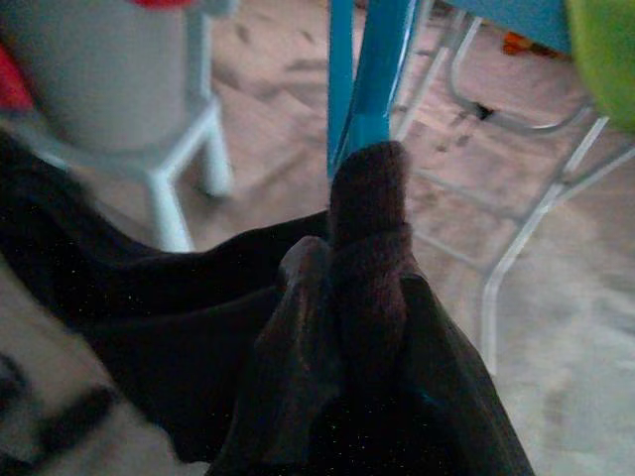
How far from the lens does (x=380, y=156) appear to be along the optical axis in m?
0.066

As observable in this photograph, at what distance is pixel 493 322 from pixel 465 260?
7.33 inches

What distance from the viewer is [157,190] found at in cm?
74.7

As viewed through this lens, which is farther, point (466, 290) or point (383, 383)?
point (466, 290)

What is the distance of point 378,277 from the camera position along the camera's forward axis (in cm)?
6.2

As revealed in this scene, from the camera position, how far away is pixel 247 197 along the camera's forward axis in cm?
106.4

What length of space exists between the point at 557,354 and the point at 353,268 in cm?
106.2

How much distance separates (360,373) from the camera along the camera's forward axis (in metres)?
0.061

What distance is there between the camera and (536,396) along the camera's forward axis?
0.864 metres

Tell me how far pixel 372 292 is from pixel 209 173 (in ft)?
3.139

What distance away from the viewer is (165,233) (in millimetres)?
824

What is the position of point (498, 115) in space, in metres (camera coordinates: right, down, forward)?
(0.350, -0.227, 0.779)

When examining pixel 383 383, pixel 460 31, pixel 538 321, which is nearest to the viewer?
pixel 383 383

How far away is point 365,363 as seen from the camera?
6.1cm

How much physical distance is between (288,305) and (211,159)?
3.032ft

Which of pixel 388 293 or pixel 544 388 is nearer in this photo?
pixel 388 293

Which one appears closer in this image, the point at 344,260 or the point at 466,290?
the point at 344,260

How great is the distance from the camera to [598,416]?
2.833 ft

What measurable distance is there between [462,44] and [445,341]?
2.701 feet

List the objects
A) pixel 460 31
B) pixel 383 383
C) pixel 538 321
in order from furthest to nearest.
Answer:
pixel 538 321 > pixel 460 31 > pixel 383 383

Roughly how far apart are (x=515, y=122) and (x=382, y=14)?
81.1cm

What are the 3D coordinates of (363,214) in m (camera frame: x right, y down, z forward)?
(0.007, -0.003, 0.065)

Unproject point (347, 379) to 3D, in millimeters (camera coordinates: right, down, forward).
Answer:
(4, 22, 61)
